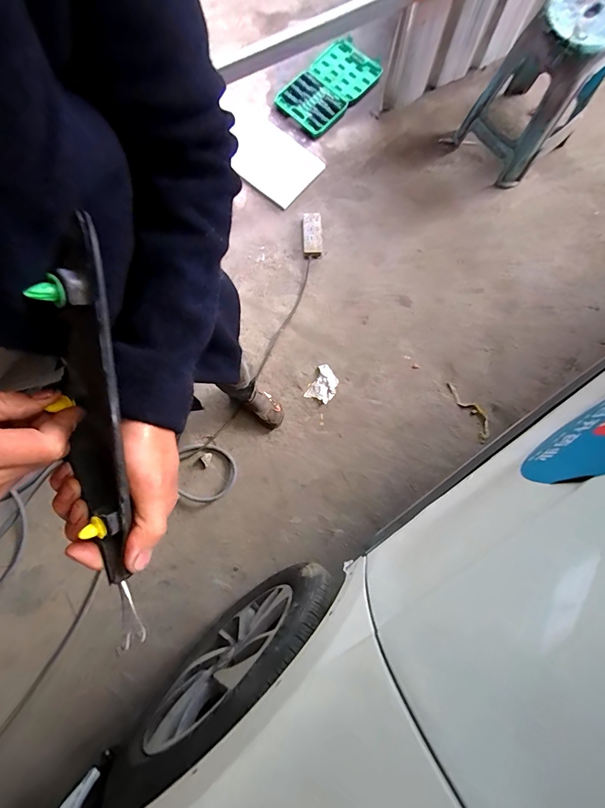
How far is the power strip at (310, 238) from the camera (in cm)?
150.1
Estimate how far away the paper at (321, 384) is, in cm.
143.2
